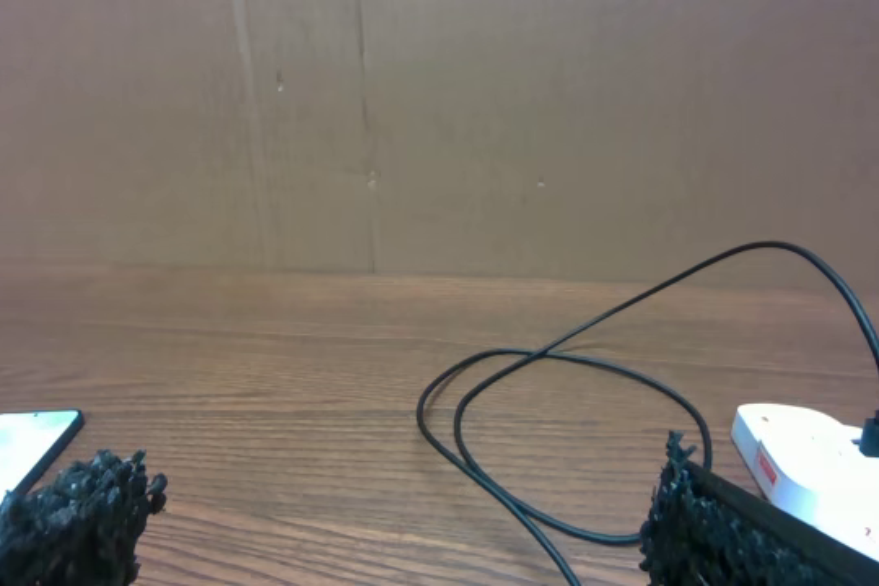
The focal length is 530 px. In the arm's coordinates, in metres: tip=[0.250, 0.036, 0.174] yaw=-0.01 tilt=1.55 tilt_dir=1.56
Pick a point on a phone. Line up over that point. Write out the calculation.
Phone: at (4, 456)
Going straight down, the gripper lands: below the image
Gap right in the image ≈ -0.294 m
Gap up in the image ≈ 0.212 m
Image right, in the arm's axes = (cos(yaw), sin(yaw)) = (cos(-0.01), sin(-0.01)) = (1.000, -0.010)
Image up, in the arm's axes = (-sin(yaw), cos(yaw)) = (0.010, 1.000)
Move = gap right × image right + gap up × image up = -0.294 × (1.000, -0.010) + 0.212 × (0.010, 1.000) = (-0.292, 0.215) m
New position = tip + move = (0.250, 0.036) + (-0.292, 0.215) = (-0.042, 0.251) m
Distance to move = √((-0.292)² + 0.215²) = 0.363 m
Lined up before moving (within 0.02 m)? 0.363 ≥ 0.02, so no
